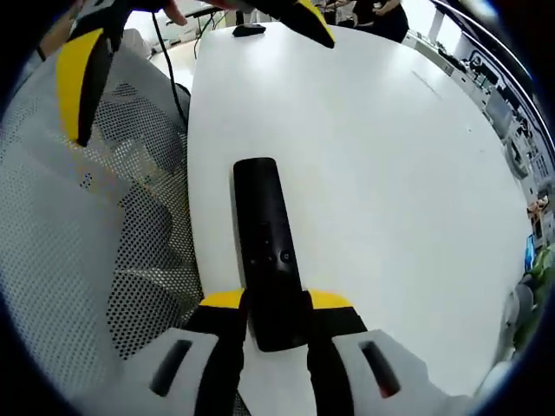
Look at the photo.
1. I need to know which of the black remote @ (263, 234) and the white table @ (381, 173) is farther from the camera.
The white table
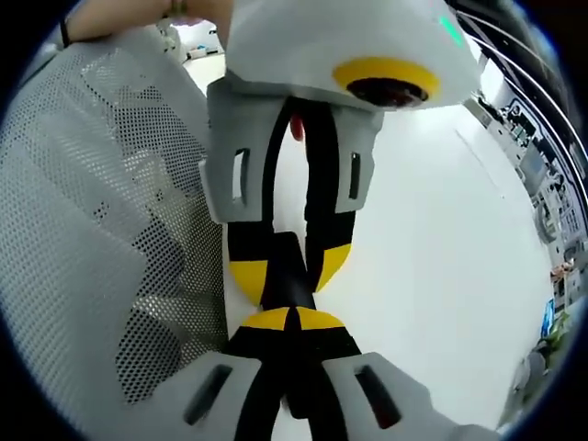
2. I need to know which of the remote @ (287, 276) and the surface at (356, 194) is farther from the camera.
The remote @ (287, 276)
